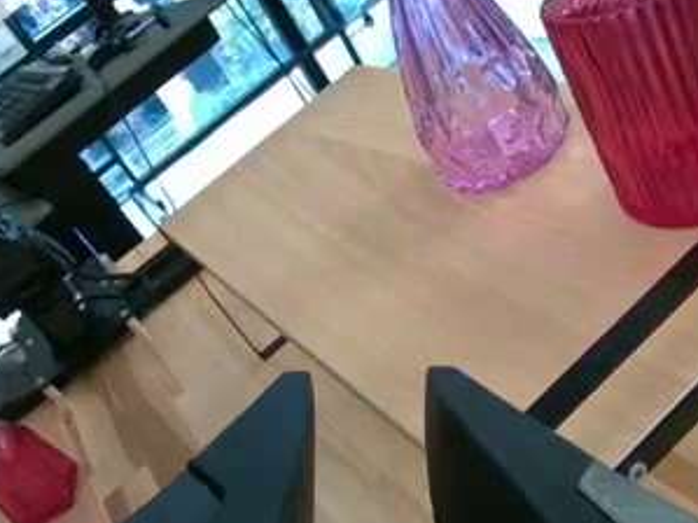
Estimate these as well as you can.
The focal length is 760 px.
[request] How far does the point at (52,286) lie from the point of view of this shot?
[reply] 75.1 centimetres
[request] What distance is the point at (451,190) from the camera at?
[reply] 38.1 centimetres
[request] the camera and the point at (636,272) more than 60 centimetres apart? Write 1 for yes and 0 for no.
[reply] 0
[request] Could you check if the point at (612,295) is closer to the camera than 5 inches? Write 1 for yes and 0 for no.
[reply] 0
